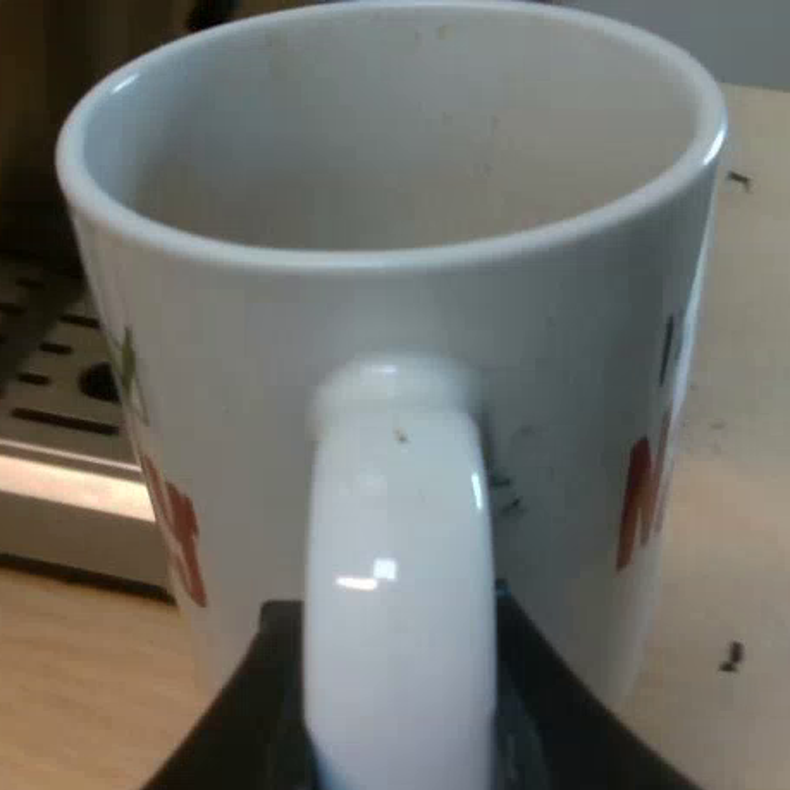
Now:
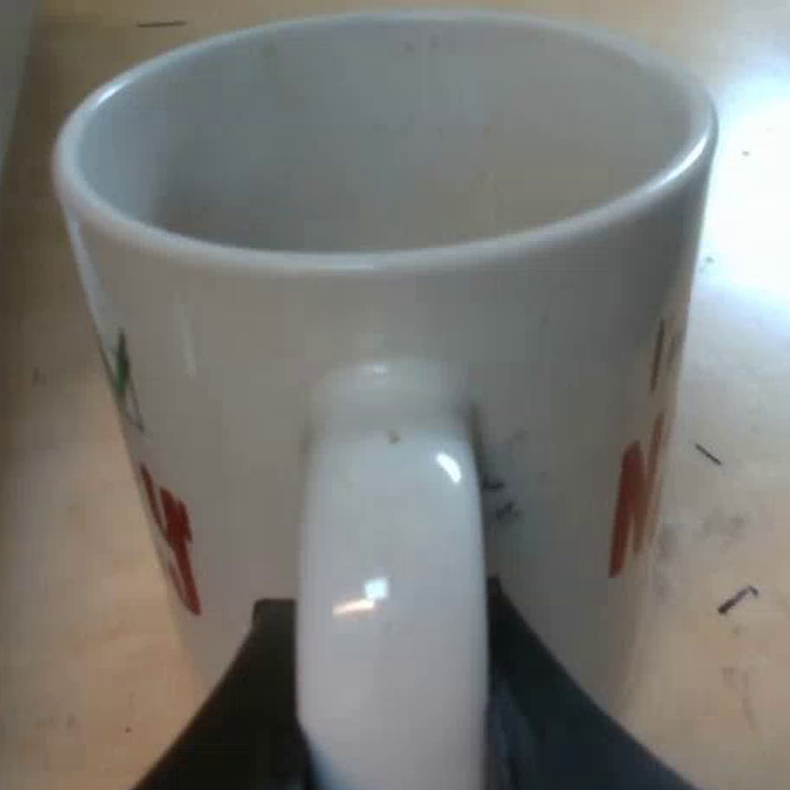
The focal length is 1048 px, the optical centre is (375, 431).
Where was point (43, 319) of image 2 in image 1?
hidden
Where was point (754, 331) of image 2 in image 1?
out of view
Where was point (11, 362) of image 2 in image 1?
hidden
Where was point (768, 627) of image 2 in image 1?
out of view
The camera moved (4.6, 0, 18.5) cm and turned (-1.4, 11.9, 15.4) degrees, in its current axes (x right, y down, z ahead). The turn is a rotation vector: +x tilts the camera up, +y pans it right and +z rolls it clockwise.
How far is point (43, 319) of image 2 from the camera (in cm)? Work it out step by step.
In image 1: hidden, so can't triangulate
Estimated depth ≈ 26.1 cm
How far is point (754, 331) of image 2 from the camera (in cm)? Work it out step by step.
In image 1: out of view, so can't triangulate
Estimated depth ≈ 26.1 cm
